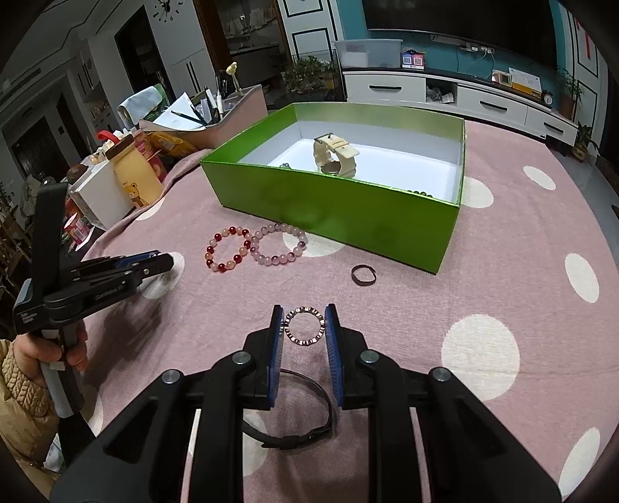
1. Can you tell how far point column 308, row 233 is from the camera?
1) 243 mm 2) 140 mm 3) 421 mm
1
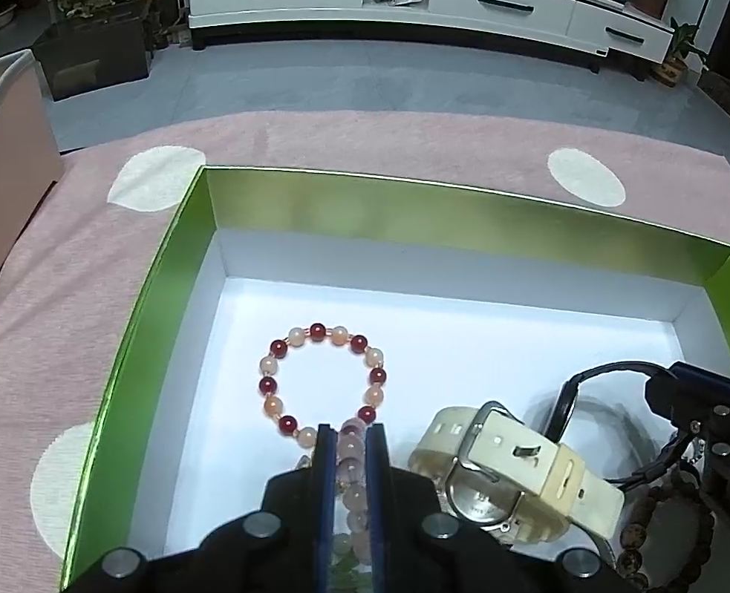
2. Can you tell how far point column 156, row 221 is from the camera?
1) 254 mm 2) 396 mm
1
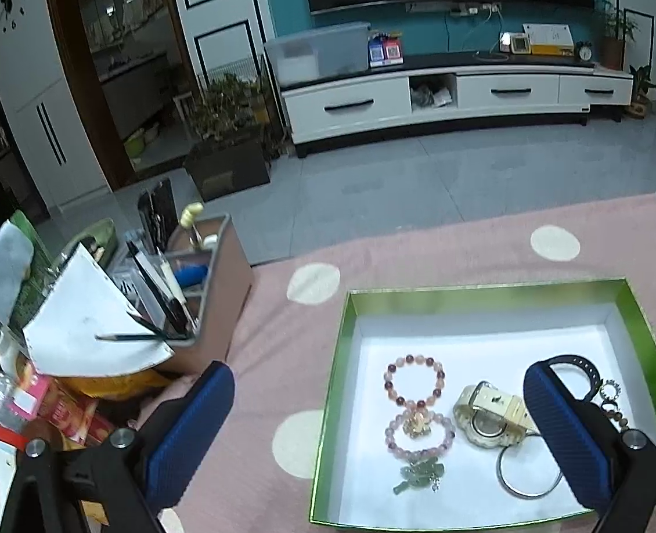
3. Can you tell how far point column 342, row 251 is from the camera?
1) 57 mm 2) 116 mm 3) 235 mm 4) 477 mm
4
